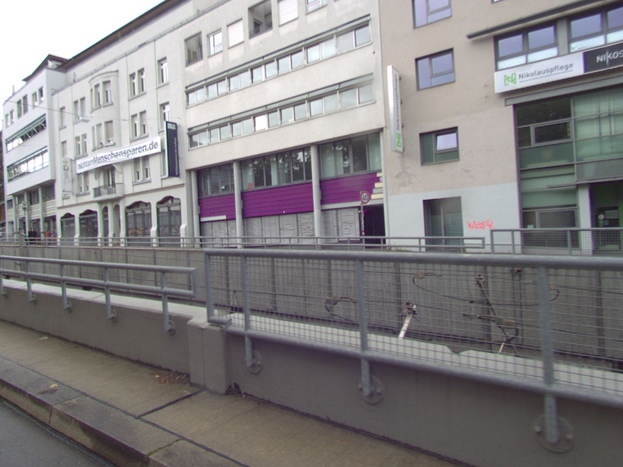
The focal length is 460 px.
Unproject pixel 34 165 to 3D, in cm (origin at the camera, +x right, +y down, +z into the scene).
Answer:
(-3071, -738, 4799)

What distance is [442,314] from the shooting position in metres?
10.9

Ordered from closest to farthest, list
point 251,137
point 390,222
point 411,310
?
point 411,310 < point 390,222 < point 251,137

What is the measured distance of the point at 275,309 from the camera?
13.8 m

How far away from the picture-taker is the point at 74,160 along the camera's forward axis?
42405mm

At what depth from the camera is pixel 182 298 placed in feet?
53.6

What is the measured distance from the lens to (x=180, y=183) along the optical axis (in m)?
33.5

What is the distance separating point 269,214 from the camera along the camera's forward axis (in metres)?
29.7

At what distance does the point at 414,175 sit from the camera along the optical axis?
77.0ft

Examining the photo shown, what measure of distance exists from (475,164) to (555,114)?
142 inches

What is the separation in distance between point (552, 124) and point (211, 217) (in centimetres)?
2150

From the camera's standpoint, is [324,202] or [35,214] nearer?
[324,202]

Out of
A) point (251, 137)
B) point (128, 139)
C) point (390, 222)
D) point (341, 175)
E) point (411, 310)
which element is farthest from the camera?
point (128, 139)

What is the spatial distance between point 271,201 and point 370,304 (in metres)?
18.5

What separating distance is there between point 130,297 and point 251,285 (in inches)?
272

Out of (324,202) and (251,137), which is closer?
(324,202)

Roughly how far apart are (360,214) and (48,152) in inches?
1506

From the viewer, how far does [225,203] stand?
3198 centimetres

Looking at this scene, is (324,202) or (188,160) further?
(188,160)

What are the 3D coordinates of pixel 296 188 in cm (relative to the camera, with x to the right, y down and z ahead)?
(-98, -272, 2845)

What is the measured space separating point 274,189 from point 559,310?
2149 cm

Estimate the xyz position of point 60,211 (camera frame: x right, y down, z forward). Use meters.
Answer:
(-25.54, -2.19, 44.29)

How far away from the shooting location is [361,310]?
12.1 meters
